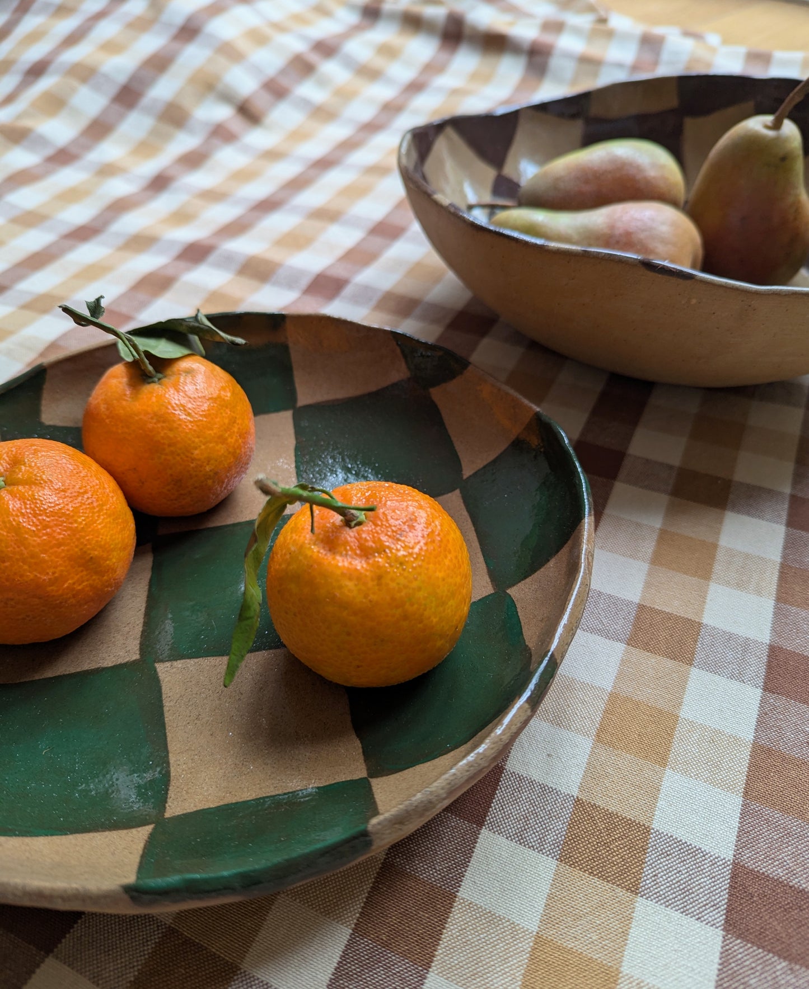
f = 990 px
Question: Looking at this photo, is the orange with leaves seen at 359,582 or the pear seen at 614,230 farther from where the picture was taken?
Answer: pear

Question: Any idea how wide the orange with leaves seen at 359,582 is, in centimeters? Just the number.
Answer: 6.6

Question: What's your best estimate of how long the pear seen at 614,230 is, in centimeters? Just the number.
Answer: 9.7

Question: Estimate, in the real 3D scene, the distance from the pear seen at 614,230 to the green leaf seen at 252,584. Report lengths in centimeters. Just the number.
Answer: 26.2

